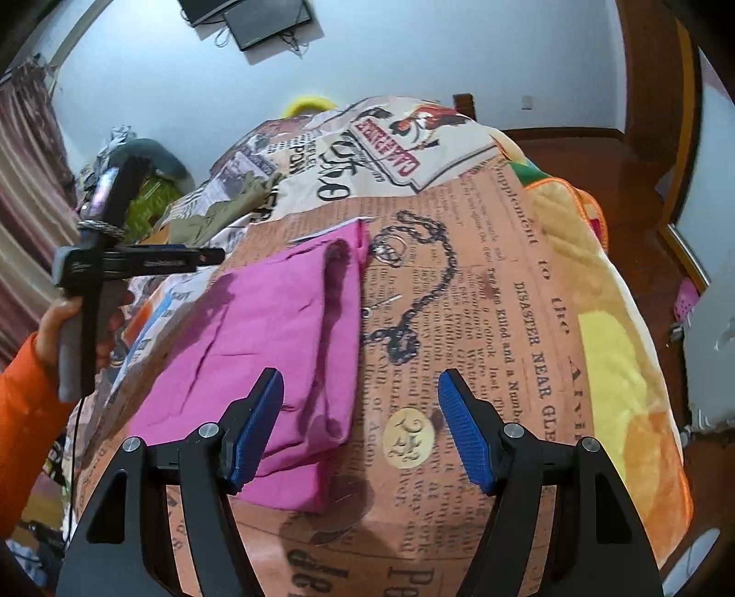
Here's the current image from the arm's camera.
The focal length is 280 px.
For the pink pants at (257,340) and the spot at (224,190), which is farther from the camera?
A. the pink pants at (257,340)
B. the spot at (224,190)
B
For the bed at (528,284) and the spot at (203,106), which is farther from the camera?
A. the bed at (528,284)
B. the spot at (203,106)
B
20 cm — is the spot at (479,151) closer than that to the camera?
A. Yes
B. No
B
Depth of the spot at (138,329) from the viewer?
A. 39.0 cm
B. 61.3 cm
A
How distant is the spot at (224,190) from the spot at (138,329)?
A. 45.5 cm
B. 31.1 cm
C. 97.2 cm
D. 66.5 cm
A
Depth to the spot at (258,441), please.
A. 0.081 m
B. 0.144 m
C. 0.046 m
A
